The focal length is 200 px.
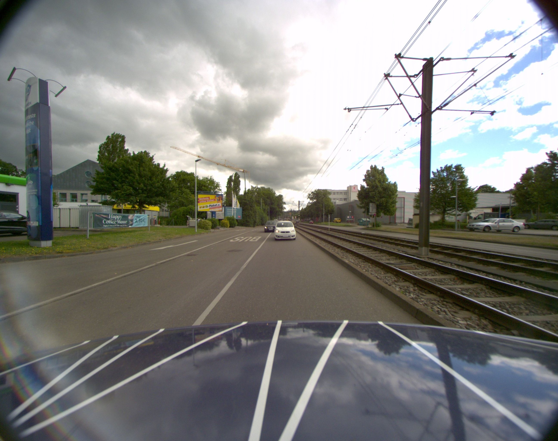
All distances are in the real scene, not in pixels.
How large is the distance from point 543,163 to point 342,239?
61.2 feet

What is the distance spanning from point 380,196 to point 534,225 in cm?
2022

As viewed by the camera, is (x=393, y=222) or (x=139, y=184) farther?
(x=393, y=222)

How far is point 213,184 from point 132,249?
193 ft

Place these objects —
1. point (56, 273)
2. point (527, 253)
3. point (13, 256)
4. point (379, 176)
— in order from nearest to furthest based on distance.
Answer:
point (56, 273) → point (13, 256) → point (527, 253) → point (379, 176)

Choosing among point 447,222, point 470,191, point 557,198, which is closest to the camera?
point 557,198

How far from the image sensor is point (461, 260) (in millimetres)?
7027

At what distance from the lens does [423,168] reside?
7376 mm

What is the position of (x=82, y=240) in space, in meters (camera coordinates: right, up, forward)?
(-11.38, -1.01, 11.26)

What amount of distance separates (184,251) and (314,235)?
1311 centimetres

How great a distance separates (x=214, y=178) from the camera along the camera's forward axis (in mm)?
68296

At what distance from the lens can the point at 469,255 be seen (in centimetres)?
835

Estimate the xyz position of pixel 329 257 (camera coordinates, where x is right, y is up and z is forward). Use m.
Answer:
(2.06, -1.45, 8.13)

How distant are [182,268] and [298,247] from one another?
6655mm

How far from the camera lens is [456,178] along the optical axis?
84.6 ft

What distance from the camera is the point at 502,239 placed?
47.8 feet

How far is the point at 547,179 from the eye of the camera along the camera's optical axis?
51.4ft

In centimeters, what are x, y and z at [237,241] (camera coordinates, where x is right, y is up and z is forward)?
(-342, -154, 1585)

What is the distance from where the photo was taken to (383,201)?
34067mm

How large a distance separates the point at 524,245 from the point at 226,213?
41.7 m

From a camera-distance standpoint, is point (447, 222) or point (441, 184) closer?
point (441, 184)

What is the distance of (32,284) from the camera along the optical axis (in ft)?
17.1

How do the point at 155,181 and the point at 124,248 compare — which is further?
the point at 155,181
